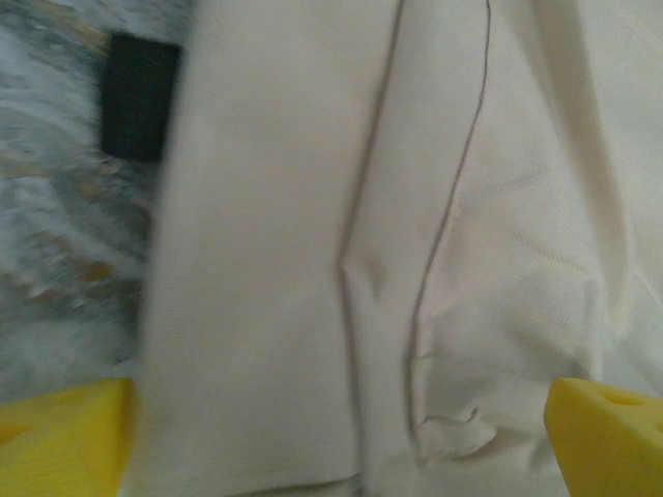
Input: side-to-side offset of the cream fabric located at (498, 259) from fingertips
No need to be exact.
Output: I'd say 7 centimetres to the right.
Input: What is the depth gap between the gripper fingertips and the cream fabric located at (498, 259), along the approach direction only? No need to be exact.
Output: Close to 8 centimetres.
